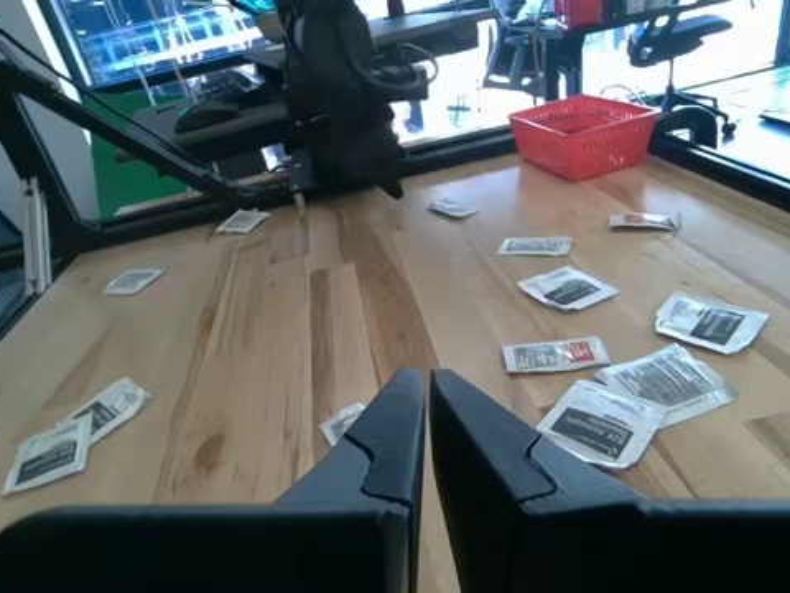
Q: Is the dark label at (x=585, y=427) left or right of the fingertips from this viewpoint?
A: right
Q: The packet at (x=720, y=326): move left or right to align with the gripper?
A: left
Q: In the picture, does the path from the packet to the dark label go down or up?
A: down
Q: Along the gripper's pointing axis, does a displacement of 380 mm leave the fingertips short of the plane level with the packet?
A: No
